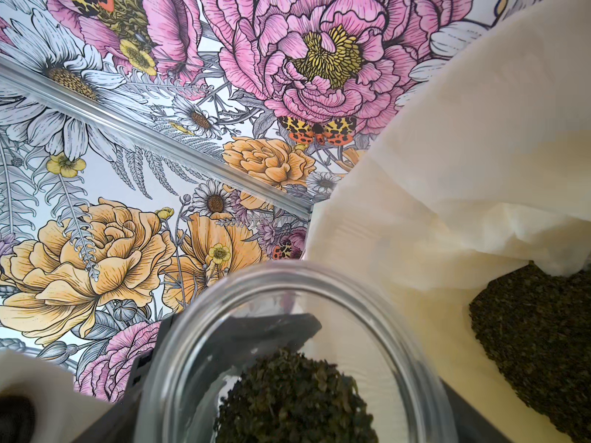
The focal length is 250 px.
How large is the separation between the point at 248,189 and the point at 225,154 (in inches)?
5.38

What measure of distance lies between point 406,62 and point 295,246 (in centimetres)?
60.4

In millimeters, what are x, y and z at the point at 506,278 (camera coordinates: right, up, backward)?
(264, -67, -316)

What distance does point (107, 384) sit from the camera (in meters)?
0.553

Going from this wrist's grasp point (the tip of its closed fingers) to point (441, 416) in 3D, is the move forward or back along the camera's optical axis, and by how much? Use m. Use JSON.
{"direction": "back", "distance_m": 0.020}

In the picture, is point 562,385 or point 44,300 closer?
point 562,385

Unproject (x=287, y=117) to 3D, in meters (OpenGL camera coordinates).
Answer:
(-0.016, 0.187, -0.488)

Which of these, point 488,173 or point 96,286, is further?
point 96,286

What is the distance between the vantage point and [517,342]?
0.296m

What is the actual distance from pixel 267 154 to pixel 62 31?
41.0cm

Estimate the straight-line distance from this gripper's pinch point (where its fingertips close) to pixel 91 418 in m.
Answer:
0.089

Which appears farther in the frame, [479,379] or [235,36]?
[235,36]

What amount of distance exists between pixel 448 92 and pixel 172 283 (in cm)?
68.4

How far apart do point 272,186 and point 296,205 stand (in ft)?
0.384

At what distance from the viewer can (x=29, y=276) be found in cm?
50.9

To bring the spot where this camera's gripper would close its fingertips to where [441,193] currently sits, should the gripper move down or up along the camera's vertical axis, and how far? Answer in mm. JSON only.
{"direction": "up", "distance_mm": 76}

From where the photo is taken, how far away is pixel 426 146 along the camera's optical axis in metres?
0.201

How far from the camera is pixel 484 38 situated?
0.516 ft

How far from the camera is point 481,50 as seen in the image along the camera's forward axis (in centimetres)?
15.9

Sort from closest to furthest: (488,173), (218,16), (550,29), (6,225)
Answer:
1. (550,29)
2. (488,173)
3. (218,16)
4. (6,225)

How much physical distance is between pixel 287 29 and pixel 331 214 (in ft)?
0.818

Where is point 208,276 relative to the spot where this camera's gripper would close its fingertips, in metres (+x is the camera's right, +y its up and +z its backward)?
(-0.249, -0.094, -0.606)

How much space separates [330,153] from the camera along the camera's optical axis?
569mm

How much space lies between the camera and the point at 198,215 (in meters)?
0.706

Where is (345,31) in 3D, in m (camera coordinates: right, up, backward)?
(0.062, 0.222, -0.322)

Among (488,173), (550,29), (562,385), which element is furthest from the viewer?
(562,385)

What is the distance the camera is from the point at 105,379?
1.816ft
